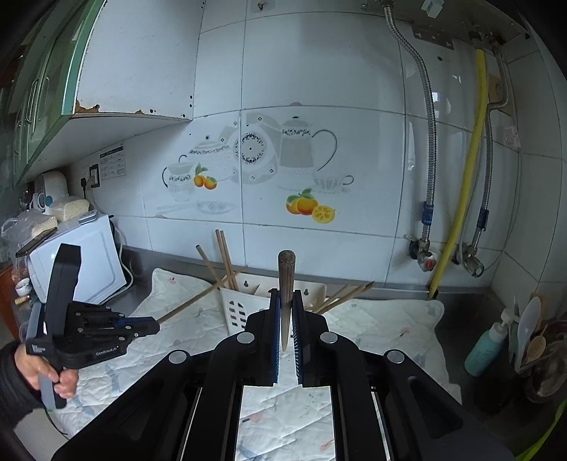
What is the direct line distance between the holder at (241, 304) and the white microwave at (97, 264) in m?
=> 0.480
Out of the holder at (241, 304) and the white microwave at (97, 264), which one is the farther away?
=> white microwave
Does pixel (107, 340) lie farther from the camera than pixel (368, 332)?
=> no
depth from camera for pixel (378, 66)
In m, please.
=> 0.291
